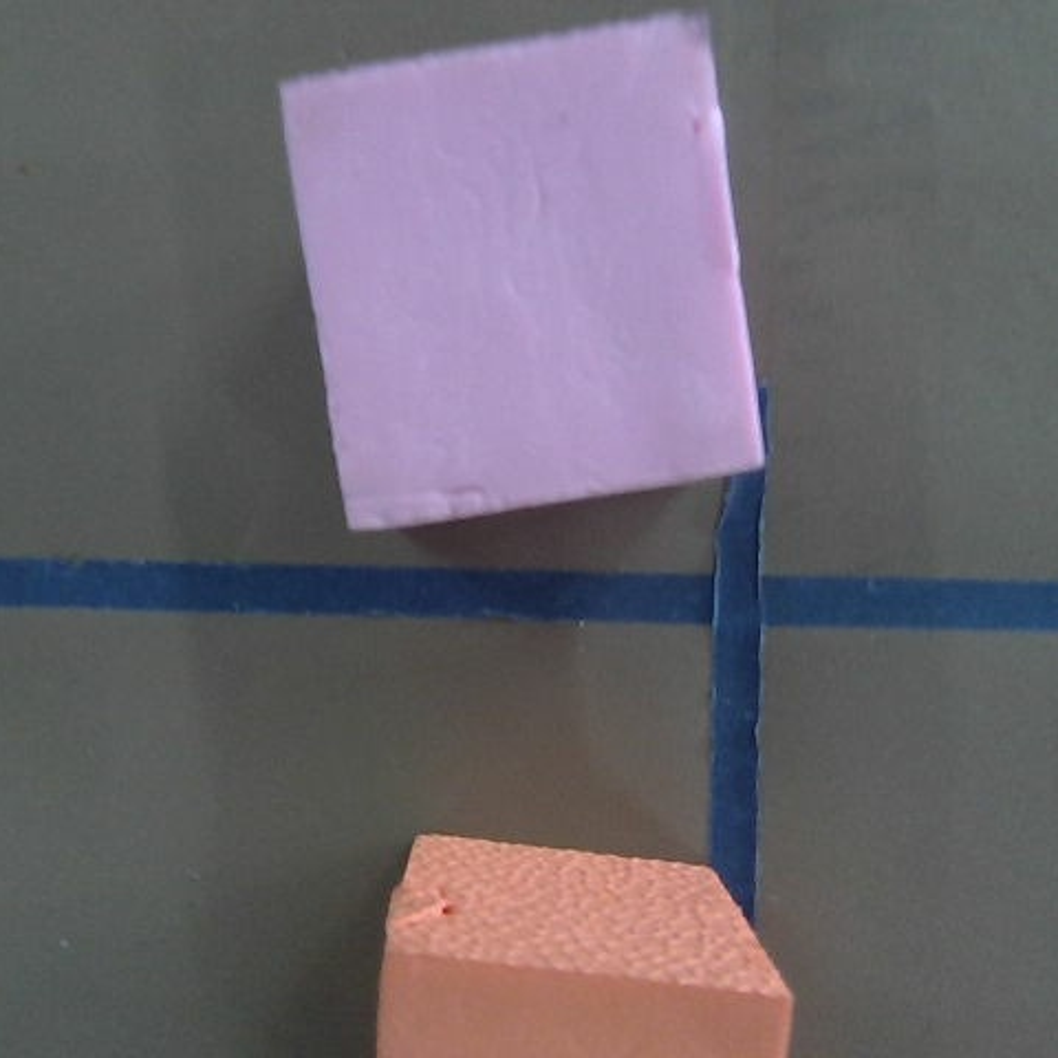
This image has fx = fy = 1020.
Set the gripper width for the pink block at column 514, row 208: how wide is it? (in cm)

I'd estimate 5.9cm.

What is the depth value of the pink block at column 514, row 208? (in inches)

Depth: 5.6in.

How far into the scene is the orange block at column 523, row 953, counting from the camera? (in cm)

Approximately 14.4cm.

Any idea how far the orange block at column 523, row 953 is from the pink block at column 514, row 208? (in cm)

About 10.5cm.

